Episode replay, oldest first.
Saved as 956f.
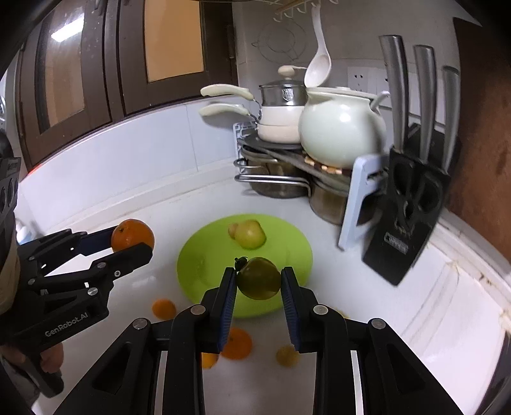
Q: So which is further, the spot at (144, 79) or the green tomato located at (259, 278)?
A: That's the spot at (144, 79).
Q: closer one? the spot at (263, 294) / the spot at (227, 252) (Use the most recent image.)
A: I'd say the spot at (263, 294).
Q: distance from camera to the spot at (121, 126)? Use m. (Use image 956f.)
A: 0.36 metres, roughly.
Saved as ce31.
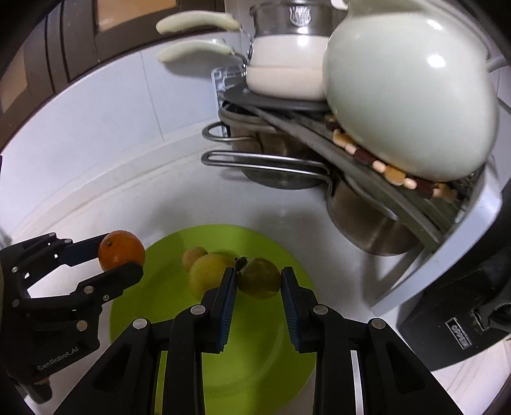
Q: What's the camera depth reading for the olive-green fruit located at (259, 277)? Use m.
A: It's 0.11 metres away.
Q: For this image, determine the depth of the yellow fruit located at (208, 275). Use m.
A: Maybe 0.16 metres.
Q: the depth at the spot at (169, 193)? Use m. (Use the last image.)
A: Close to 0.30 metres.
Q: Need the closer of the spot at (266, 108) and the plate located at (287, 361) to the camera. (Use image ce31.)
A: The plate located at (287, 361), I think.
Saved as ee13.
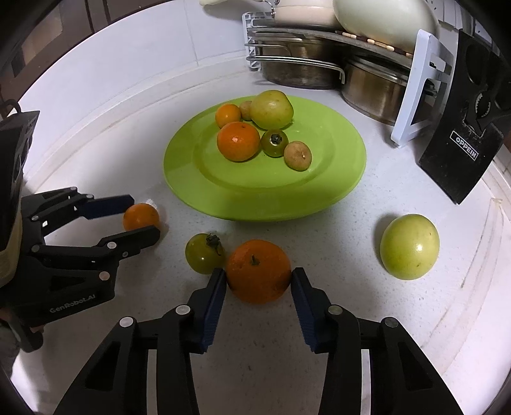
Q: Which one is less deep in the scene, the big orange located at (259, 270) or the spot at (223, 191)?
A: It looks like the big orange located at (259, 270) is nearer.
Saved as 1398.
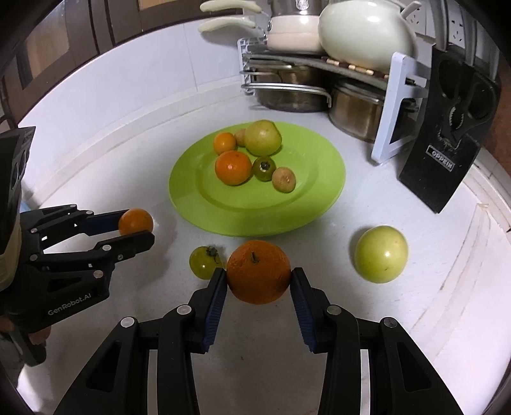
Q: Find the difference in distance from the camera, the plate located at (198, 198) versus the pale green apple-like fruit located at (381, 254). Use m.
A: By about 0.09 metres.
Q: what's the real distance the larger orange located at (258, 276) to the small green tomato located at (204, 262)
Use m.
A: It's about 0.07 metres.
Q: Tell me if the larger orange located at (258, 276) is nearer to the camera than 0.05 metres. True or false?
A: false
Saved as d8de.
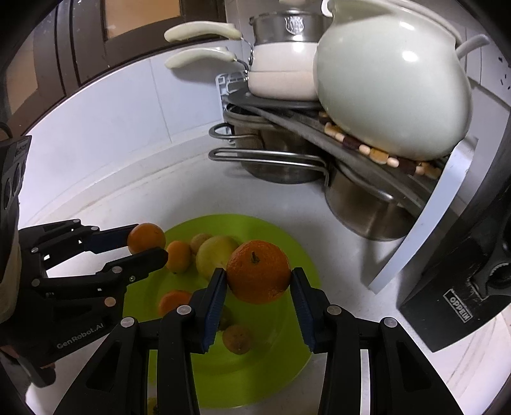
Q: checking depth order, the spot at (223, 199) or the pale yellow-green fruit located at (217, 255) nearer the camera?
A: Looks like the pale yellow-green fruit located at (217, 255).
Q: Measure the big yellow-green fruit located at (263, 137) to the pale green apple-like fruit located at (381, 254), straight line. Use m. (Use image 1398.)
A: Estimated: 0.19 metres.
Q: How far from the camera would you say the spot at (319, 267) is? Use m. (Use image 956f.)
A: 0.30 metres from the camera.
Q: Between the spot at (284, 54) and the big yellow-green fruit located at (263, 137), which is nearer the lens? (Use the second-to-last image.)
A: Should be the big yellow-green fruit located at (263, 137).
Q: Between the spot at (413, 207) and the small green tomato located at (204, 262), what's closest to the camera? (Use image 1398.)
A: The small green tomato located at (204, 262), I think.
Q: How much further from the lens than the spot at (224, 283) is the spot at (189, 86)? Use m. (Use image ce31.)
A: It's 0.19 metres deeper.
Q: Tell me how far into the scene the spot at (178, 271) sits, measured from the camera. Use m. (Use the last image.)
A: 0.20 metres, roughly.
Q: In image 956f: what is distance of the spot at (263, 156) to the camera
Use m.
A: 0.41 metres.
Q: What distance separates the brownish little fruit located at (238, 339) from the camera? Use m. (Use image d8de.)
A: I'd estimate 0.14 metres.
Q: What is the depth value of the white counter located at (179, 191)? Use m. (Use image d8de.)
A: I'd estimate 0.32 metres.
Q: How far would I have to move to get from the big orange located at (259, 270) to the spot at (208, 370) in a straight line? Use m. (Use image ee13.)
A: 0.08 metres or so.
